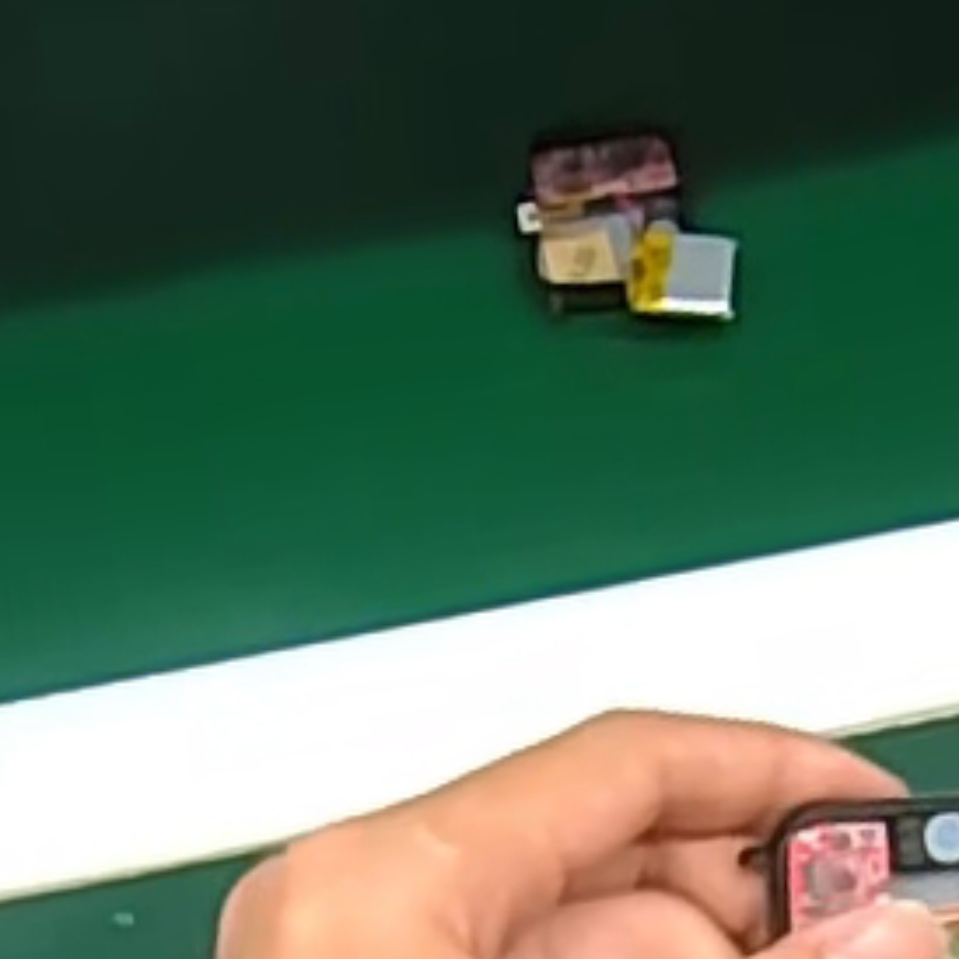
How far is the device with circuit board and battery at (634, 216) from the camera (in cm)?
43.4
